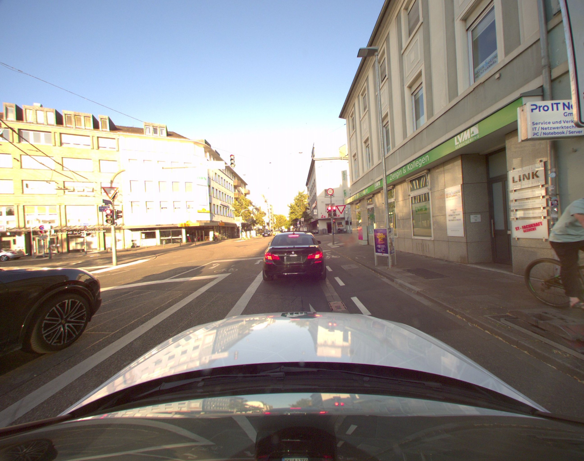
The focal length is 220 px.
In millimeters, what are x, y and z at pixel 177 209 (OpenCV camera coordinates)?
(-19967, -3365, 36762)

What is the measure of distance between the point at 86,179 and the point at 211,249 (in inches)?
980

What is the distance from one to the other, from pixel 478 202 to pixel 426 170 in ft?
6.88

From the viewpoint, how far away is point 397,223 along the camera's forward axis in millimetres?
10820

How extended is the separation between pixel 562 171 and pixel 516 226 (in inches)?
52.6

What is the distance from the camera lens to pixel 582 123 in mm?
1906

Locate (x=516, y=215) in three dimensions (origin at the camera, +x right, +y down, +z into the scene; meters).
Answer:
(5.01, -0.30, 4.96)

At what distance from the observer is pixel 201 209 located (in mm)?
35832

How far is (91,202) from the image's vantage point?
29868mm

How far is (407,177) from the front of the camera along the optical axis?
9361 mm

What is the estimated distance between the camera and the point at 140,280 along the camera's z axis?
7490 mm

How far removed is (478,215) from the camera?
6.50 metres

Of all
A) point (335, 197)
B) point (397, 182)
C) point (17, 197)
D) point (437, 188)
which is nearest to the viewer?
point (437, 188)

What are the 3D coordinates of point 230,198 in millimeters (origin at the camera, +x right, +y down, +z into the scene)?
(-15284, -7188, 51188)

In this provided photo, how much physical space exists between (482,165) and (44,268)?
9.95m

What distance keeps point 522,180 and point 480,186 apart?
1.79 meters

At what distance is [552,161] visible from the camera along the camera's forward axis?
167 inches

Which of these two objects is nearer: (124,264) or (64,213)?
(124,264)

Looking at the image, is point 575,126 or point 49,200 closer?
point 575,126

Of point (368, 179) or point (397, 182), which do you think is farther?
point (368, 179)

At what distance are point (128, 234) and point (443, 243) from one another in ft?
124

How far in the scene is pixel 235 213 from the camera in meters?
44.5

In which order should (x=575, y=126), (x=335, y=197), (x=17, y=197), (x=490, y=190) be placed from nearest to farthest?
(x=575, y=126), (x=490, y=190), (x=17, y=197), (x=335, y=197)
